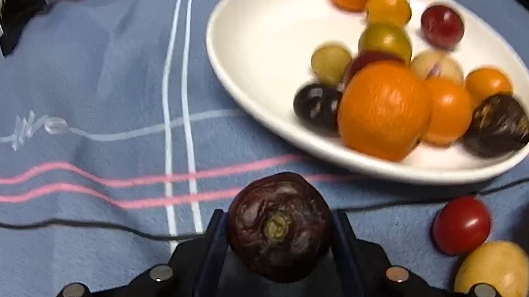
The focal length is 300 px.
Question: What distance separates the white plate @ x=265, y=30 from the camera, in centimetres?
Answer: 23.1 centimetres.

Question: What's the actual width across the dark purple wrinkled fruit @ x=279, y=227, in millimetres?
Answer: 40 millimetres.

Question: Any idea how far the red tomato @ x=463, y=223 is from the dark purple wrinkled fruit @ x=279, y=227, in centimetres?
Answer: 8.9 centimetres.

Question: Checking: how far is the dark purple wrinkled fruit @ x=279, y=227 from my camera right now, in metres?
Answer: 0.104 metres.

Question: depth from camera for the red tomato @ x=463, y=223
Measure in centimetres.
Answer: 12.0 centimetres.

